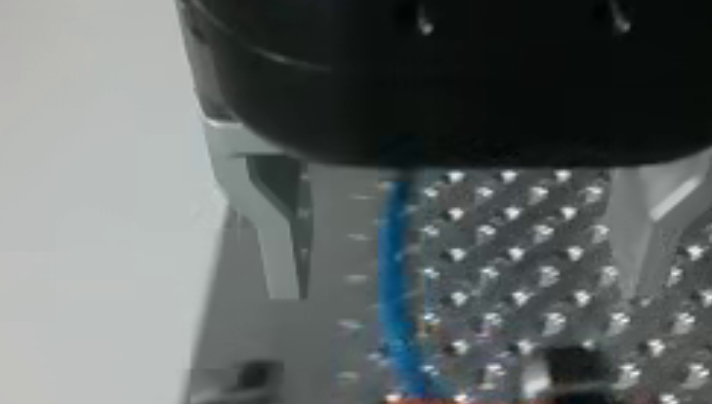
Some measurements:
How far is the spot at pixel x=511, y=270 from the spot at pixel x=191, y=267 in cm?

11.6

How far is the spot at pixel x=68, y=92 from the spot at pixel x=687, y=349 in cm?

29.6

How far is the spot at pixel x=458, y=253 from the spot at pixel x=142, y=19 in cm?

24.6

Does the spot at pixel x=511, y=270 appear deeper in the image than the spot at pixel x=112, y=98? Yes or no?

No

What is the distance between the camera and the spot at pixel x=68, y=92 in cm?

42.2

